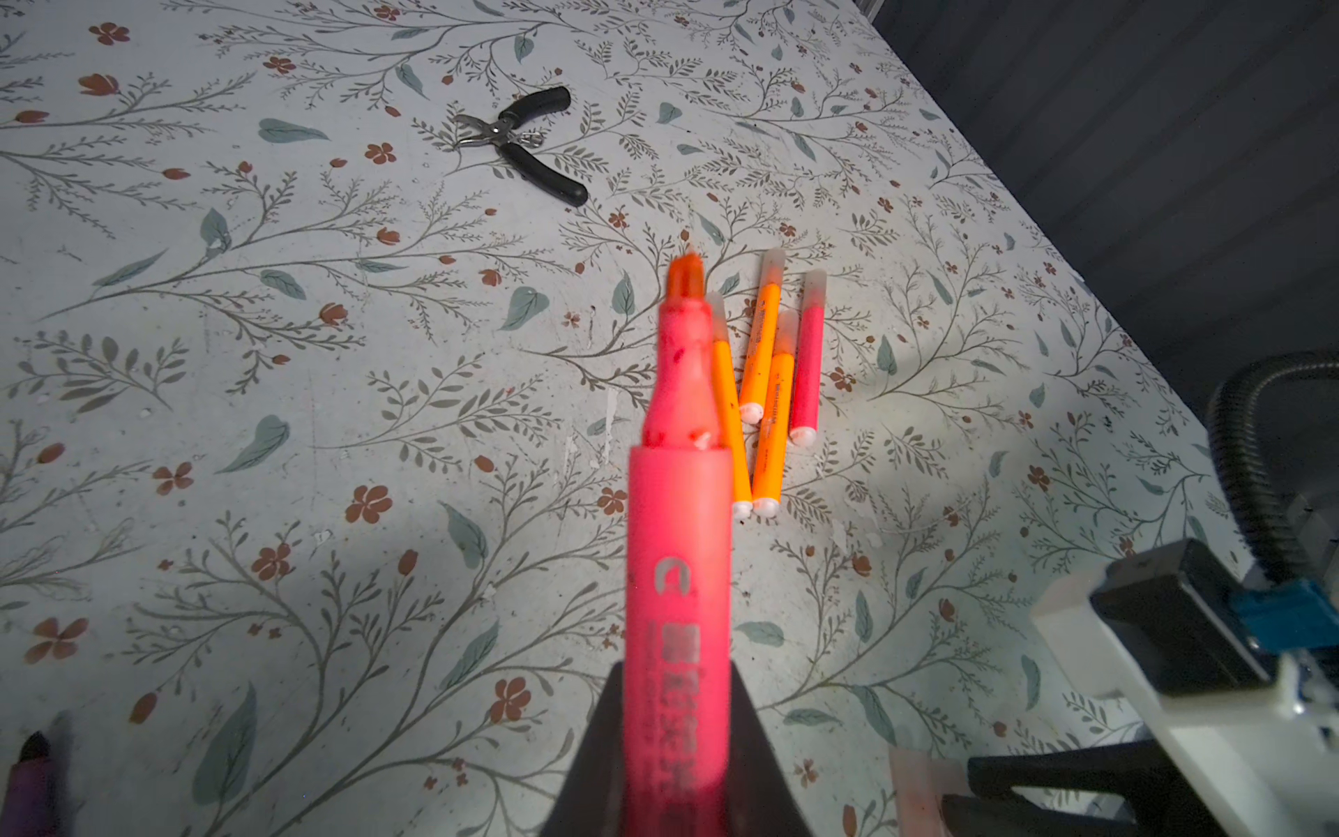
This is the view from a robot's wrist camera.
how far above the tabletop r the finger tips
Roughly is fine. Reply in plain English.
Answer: The drop is 5 inches.
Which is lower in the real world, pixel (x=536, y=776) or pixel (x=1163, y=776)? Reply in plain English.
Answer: It's pixel (x=536, y=776).
